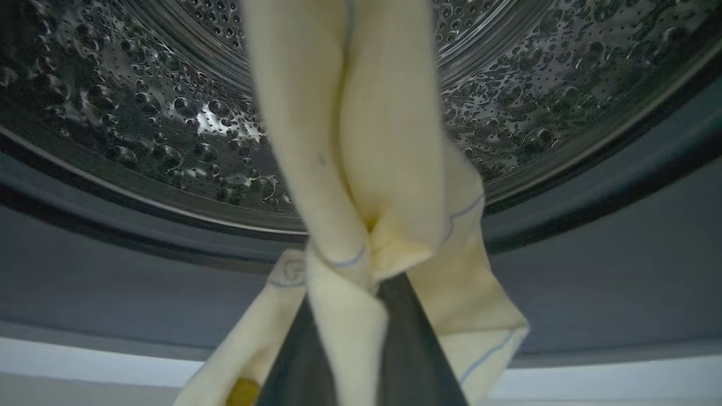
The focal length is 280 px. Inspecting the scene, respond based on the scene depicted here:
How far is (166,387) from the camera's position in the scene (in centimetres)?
20.0

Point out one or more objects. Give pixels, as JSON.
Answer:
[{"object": "steel drum", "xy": [141, 113]}, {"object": "grey gasket", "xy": [141, 294]}, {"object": "clothes", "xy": [361, 141]}]

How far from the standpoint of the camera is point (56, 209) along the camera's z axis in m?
0.137

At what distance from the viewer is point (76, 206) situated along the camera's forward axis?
0.468 feet

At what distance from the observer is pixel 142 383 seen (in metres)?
0.197
